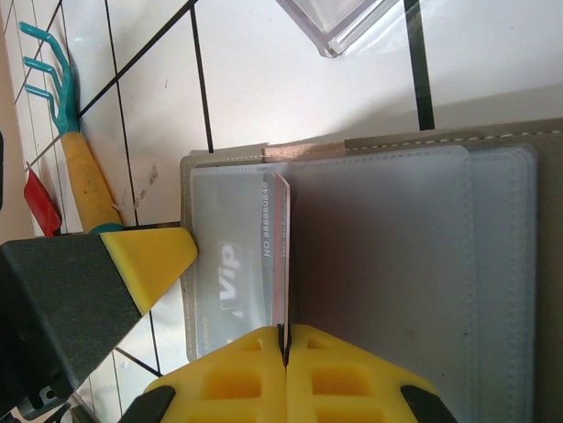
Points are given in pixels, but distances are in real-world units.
The spot at pixel x=470, y=70 and the spot at pixel x=497, y=7 are 0.5 inches apart.
The distance between the lens and the spot at pixel x=499, y=257 is 3.1 inches.
Out of the spot at pixel x=340, y=239 and the spot at pixel x=470, y=70, the one further from the camera is the spot at pixel x=340, y=239.
The spot at pixel x=303, y=181 sits 4.8 inches from the camera.
